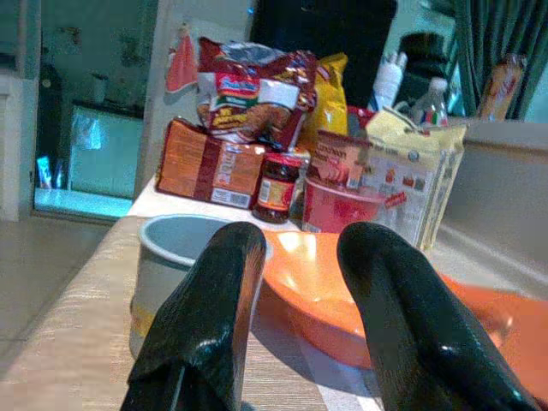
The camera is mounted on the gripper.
What's the length of the vector from the spot at column 449, row 152 to the dark jar seen at column 275, row 184? In inches, please. Number only.
Answer: 10.4
How far does the camera sit from the spot at column 194, row 130? In inches, please. Number only.
Answer: 21.5
Is the spot at column 409, row 229 nearer than 10 in to the camera or not? Write 1 for yes and 0 for no.
Answer: 0
Between the dark jar seen at column 275, row 184 and the spot at column 113, row 250, what's closest to the camera?
Answer: spot at column 113, row 250
Work out how far the spot at column 32, row 373 is from the camera's viewpoint. In inches, please. Number only.
Answer: 7.2
Where along the depth axis is the spot at column 266, row 95, counting from the camera? In inches, please. Number only.
Answer: 21.0
Give me the range from the camera to the spot at column 376, row 151. In inches, please. Number only.
Answer: 22.6
What depth would a depth sensor at the camera report for the spot at column 449, row 152? In inches, please. Number only.
Answer: 20.3
